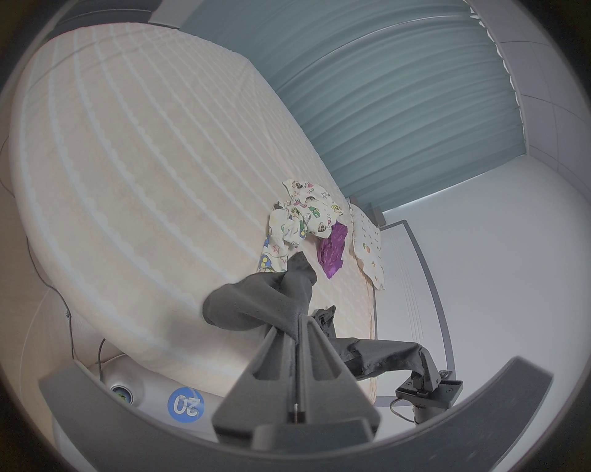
Find the distance between point (x=263, y=242) and point (x=172, y=206). Measure in centimeters. Leave out the unit. Answer: 21.6
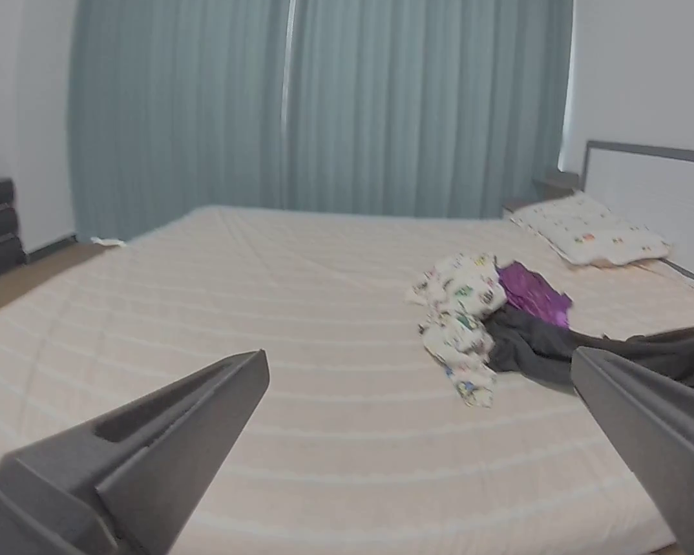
Find the distance between point (x=323, y=285) and point (x=479, y=413). Measure in centimeters. Leave out the unit. Answer: 54.3
